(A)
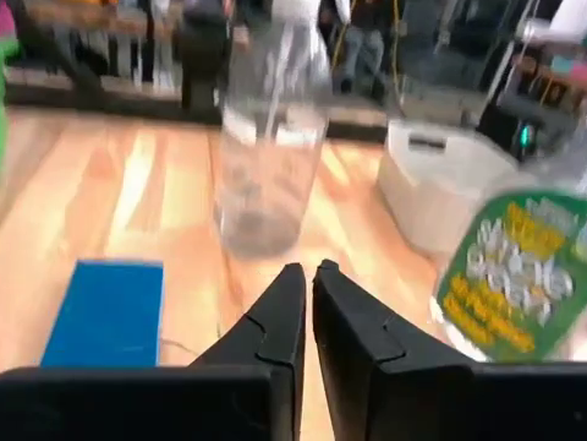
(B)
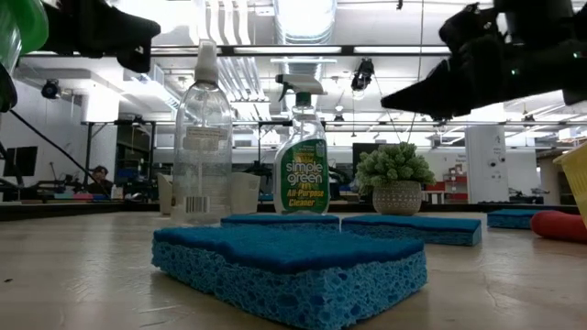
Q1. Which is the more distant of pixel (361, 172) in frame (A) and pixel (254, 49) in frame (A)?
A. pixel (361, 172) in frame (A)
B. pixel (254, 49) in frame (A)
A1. A

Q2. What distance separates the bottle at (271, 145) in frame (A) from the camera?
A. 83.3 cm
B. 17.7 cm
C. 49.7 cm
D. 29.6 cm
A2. D

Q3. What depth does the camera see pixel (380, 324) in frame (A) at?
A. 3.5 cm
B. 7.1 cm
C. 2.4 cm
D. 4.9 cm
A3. B

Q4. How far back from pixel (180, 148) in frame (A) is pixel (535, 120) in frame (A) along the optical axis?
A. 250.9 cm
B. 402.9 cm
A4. A

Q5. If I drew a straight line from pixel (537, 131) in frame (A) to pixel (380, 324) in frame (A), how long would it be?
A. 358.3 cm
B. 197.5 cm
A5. A

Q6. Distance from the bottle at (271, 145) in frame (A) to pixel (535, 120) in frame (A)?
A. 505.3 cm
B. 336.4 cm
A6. B

